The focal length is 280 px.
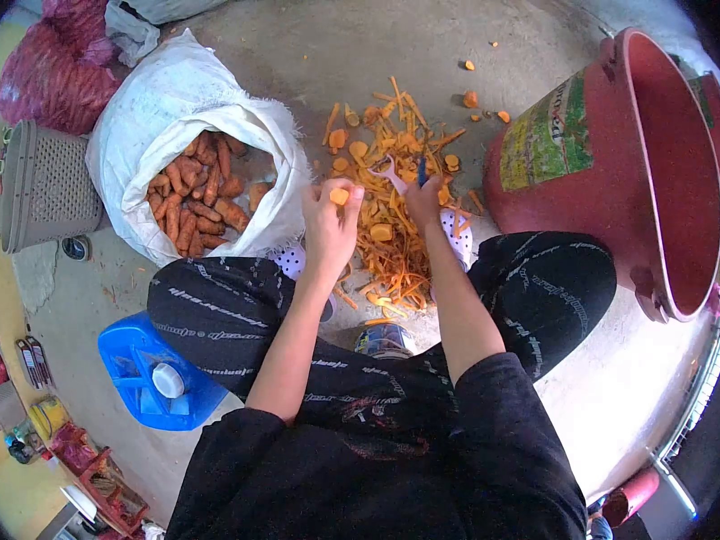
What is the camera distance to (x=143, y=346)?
0.39m

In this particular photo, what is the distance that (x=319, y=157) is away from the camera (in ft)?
2.14

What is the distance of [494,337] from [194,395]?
1.740ft

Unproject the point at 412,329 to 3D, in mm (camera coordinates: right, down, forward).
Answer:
(141, 157, 720)

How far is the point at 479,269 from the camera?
497 mm

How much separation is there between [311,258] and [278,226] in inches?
12.71

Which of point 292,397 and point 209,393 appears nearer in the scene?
point 292,397

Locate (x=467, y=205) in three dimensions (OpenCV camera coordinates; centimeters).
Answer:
(28.0, -16.7, 66.9)

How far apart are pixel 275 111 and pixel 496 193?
56.8cm

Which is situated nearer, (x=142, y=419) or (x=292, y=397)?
(x=292, y=397)

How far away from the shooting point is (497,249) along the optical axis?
0.47 m

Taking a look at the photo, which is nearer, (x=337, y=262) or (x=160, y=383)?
(x=337, y=262)

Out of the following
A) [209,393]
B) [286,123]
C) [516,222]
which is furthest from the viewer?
[286,123]

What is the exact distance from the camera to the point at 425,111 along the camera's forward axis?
2.044 ft

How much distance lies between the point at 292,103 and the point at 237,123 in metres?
0.23

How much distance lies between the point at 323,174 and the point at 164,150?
1.278 feet

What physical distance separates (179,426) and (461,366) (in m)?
0.55

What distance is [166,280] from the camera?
10.84 inches

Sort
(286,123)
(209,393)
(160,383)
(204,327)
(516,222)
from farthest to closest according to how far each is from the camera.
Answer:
(286,123) > (516,222) > (209,393) > (160,383) > (204,327)

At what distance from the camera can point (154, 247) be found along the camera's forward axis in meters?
0.53

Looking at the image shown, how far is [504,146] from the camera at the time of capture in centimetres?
49.6

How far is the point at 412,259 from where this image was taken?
26.64 inches

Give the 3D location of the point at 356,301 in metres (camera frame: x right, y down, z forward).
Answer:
(-0.009, 0.081, 0.718)
